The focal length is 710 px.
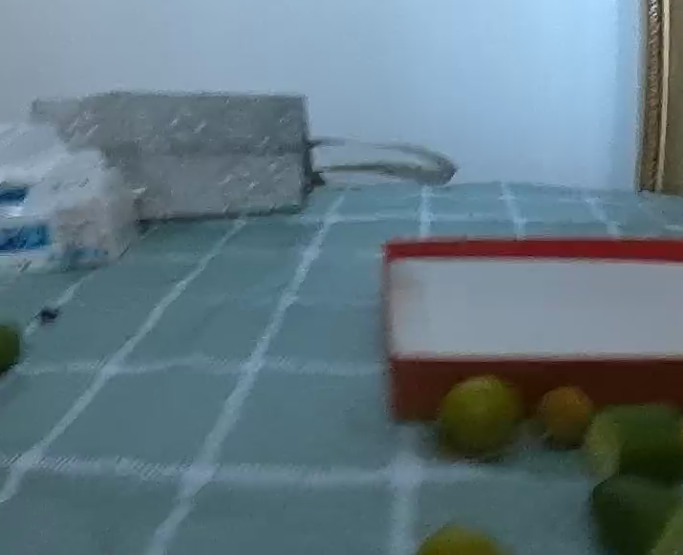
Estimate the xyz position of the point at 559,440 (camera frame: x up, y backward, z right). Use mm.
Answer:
(-71, -302, 97)

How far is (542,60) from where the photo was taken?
92.8cm

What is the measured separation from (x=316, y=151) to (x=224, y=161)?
0.149 m

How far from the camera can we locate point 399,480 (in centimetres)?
28.8

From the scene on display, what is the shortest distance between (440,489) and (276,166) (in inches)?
19.09

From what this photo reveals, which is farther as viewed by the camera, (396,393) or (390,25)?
(390,25)

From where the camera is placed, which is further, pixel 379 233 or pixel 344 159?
pixel 344 159

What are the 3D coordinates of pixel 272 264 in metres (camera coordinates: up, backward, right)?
(0.011, -0.575, -0.055)

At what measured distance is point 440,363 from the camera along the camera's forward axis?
0.327 metres

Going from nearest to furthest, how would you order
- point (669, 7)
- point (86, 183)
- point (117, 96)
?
1. point (86, 183)
2. point (117, 96)
3. point (669, 7)

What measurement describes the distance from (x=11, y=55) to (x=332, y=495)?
976 mm

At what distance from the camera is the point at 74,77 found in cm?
99.3

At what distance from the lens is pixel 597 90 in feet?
3.052

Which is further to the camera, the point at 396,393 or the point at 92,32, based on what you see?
the point at 92,32

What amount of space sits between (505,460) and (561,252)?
9.55 inches

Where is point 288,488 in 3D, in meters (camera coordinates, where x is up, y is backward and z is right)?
(-0.087, -0.286, -0.022)

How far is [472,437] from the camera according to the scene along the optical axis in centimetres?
29.4

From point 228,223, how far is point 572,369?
450mm

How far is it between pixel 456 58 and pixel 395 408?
0.717m

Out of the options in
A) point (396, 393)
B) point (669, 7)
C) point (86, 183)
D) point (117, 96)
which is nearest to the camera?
point (396, 393)

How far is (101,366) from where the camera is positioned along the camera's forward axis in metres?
0.411

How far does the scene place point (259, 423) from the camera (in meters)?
0.340

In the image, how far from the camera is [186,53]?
971 mm
